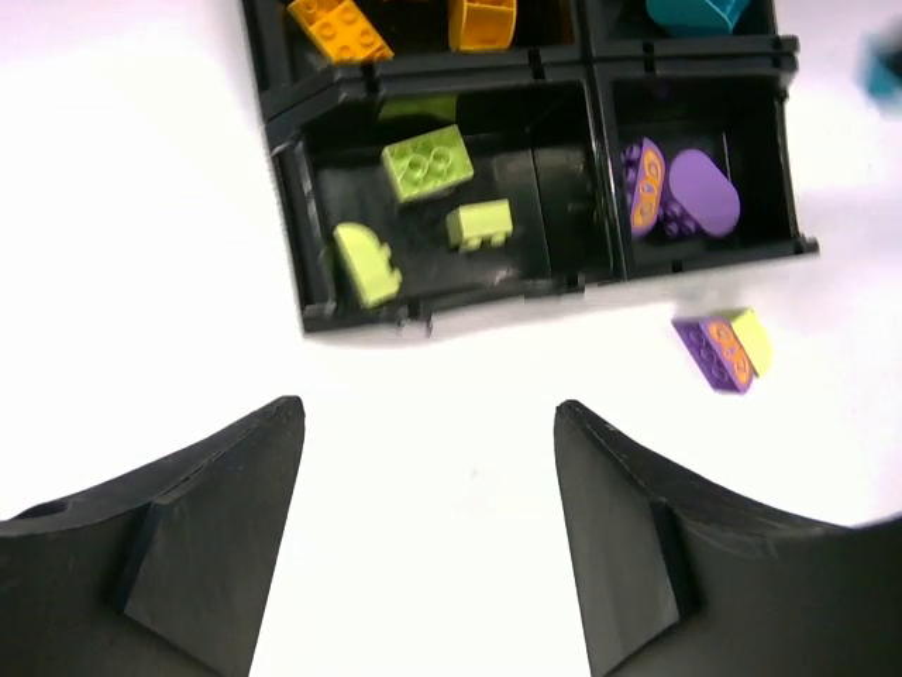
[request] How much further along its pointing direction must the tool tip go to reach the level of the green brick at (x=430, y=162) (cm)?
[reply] 21.3 centimeters.
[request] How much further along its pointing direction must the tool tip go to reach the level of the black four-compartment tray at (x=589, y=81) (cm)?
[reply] 21.6 centimeters.
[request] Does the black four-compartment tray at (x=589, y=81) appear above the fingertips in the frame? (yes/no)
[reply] Yes.
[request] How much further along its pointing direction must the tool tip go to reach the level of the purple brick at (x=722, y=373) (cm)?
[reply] 15.3 centimeters.
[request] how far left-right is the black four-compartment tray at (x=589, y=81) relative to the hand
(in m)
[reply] Right 0.082 meters.
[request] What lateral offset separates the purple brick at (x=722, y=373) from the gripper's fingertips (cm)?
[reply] Right 20.2 centimeters.
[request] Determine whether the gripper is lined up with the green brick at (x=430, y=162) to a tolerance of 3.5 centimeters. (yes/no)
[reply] No.
